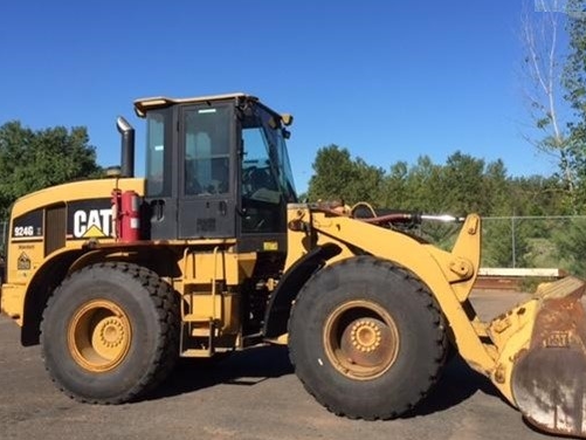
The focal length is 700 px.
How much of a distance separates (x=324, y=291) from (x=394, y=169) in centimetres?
5802

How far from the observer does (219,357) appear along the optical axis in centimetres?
849

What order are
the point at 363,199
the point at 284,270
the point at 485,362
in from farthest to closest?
the point at 363,199
the point at 284,270
the point at 485,362

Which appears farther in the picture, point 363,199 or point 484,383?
point 363,199

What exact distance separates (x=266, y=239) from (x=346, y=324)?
1399 mm

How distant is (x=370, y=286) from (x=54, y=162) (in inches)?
1715

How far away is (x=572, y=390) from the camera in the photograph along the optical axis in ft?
17.3

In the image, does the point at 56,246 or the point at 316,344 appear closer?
the point at 316,344

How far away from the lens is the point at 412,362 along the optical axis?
5769 mm

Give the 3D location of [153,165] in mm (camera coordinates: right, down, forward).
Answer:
(-1446, -567, 7266)

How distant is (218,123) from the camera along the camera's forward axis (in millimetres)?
7071

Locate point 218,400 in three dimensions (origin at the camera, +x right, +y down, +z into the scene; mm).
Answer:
(-726, 1756, 6847)

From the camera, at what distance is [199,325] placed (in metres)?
6.86

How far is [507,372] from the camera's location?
5.54 meters

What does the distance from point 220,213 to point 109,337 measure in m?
1.69

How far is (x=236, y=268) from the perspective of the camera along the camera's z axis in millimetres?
6812

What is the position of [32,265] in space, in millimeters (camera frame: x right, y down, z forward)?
(-2834, 487, 7676)

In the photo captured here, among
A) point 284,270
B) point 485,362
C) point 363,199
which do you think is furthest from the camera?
point 363,199

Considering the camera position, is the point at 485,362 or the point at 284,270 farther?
the point at 284,270

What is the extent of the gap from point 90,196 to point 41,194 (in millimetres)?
685

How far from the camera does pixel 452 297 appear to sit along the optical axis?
593 centimetres

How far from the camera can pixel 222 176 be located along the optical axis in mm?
6992

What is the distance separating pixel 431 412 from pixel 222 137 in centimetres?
330
